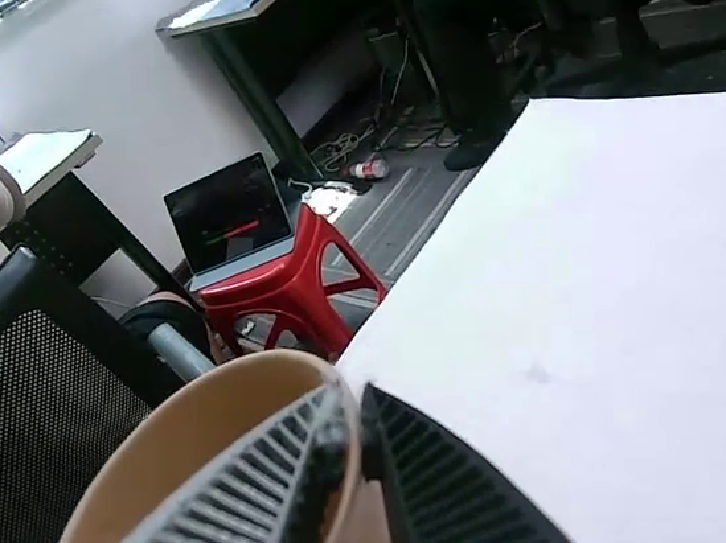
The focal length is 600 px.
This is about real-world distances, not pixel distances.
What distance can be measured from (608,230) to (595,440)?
144 millimetres

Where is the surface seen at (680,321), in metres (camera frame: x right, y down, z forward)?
(0.175, 0.028, 0.329)

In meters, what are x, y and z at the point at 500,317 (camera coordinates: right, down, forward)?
(0.087, 0.029, 0.378)

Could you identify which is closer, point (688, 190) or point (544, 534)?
point (544, 534)

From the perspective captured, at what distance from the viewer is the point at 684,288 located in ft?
1.119

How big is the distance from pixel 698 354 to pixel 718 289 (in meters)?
0.043

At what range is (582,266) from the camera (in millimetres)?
379

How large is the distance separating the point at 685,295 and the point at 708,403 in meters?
0.067

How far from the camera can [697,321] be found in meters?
0.326

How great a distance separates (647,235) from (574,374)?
10.7cm

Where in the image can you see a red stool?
(290, 282)

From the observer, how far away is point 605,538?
279 millimetres

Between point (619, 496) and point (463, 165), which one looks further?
point (463, 165)

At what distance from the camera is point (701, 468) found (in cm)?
28.2

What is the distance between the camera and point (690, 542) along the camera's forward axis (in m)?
0.265

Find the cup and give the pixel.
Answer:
(156, 467)

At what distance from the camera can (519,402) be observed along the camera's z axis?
0.337m

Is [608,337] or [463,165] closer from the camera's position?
[608,337]

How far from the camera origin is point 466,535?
8.6 cm
